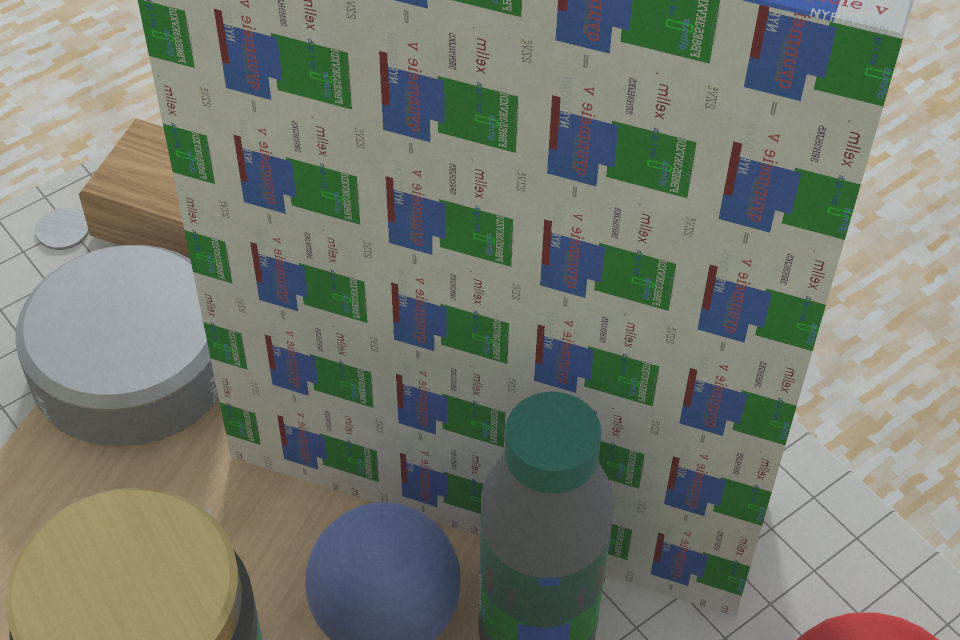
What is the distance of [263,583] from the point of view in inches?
24.22

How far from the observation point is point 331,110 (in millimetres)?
468

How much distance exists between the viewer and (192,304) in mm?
654

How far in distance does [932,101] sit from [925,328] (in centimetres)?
30.7

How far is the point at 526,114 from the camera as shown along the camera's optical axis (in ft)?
1.45

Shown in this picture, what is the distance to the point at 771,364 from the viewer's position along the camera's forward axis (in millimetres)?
487

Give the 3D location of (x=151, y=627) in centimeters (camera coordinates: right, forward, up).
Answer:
(-9.1, 44.4, -8.5)

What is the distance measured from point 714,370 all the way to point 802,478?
0.17 meters

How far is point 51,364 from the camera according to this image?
25.00 inches

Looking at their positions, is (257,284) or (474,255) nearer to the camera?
(474,255)

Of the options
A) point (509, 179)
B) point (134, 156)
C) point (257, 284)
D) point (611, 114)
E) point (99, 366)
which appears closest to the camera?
point (611, 114)

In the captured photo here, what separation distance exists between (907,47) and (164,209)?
1.22 metres

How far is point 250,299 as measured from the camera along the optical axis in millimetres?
558

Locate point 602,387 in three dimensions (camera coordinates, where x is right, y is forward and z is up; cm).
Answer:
(4.0, 52.6, -2.2)

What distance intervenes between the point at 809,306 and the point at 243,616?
187 mm

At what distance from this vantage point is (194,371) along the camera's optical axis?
63.7cm

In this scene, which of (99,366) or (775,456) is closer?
(775,456)
